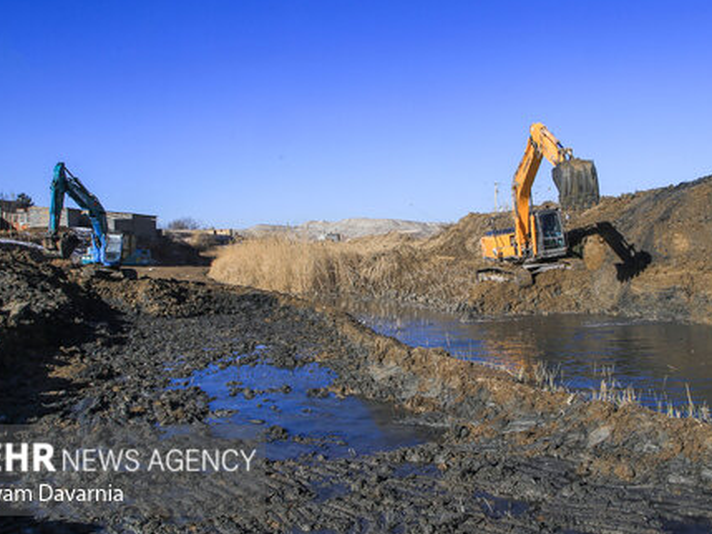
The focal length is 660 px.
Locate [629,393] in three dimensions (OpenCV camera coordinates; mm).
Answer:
(3379, 1569, 7851)

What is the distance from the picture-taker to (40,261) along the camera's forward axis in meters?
20.3

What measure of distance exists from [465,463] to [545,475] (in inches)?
29.4

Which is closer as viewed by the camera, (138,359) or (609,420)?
(609,420)

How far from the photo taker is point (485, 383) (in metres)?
8.08

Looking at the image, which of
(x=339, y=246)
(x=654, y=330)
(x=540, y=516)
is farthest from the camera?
(x=339, y=246)

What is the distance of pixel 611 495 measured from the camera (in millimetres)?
5148

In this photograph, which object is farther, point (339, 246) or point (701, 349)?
point (339, 246)

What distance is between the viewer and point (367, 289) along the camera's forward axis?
26.8 m

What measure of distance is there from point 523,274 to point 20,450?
16024 mm

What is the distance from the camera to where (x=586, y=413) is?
21.6 ft

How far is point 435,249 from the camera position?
32.4 metres

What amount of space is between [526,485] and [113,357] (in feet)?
28.4

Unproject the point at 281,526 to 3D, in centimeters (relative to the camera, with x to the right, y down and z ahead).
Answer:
(-55, 193, 493)

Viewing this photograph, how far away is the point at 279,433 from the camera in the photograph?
738cm

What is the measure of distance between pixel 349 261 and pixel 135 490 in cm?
2281

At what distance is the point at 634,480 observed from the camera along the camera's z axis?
5408 mm

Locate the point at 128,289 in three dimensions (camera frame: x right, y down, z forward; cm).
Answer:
(-627, 63, 1884)

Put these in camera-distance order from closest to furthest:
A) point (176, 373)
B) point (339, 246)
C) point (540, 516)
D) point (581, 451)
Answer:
1. point (540, 516)
2. point (581, 451)
3. point (176, 373)
4. point (339, 246)

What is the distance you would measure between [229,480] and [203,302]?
1340 cm

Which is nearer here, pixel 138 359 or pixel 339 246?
pixel 138 359

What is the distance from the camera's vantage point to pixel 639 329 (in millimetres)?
15069

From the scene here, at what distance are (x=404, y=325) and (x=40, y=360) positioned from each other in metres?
9.20
